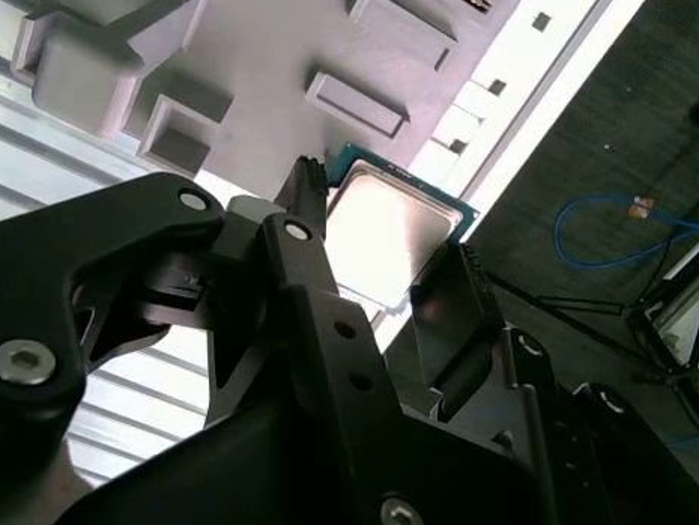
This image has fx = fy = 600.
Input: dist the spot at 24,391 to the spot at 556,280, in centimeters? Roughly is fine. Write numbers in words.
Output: one hundred forty-eight centimetres
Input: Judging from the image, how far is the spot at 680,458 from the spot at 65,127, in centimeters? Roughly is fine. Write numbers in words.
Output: one hundred ninety-one centimetres
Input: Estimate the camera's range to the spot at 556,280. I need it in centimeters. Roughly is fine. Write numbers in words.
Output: one hundred forty-four centimetres
